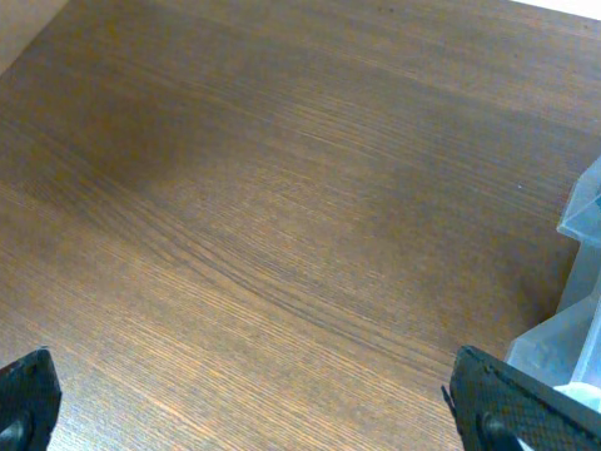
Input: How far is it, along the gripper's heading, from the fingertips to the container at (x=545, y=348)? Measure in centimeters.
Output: 12.6 cm
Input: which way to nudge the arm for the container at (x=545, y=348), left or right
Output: Right
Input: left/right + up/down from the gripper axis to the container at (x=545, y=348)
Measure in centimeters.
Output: Right 18.3 cm and down 11.1 cm
